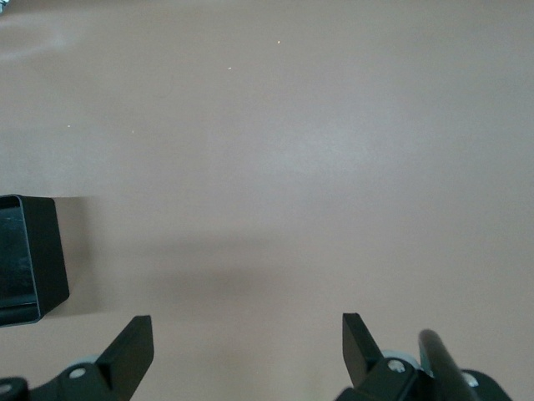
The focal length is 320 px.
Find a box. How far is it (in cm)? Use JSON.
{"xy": [45, 251], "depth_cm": 63.2}
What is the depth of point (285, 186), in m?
0.673
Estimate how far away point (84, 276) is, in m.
0.700
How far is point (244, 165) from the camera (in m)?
0.673
